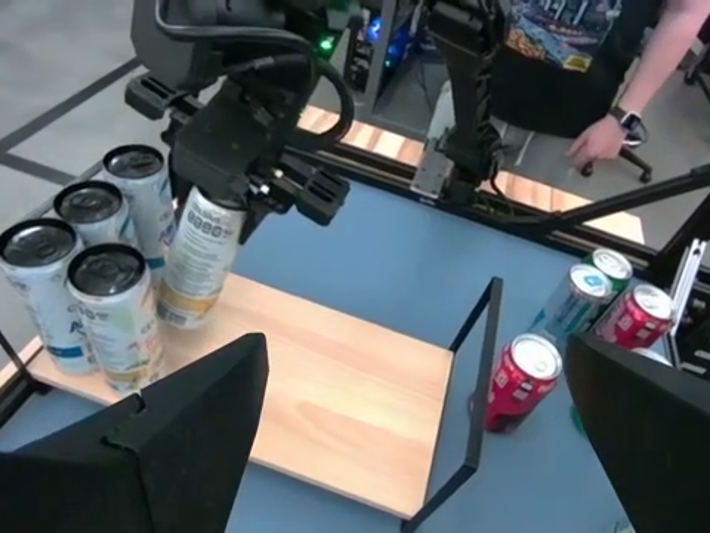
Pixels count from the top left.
Operator: so is the white can located at (206, 245) left of the tool tip or what
(yes/no)
Robot: yes
Operator: Relative to my gripper, is the white canned beverage located at (37, 246) on the left or the right?
Robot: left
Operator: The white canned beverage located at (37, 246) is how far from the camera? Roughly is fine.
Robot: ~37 centimeters
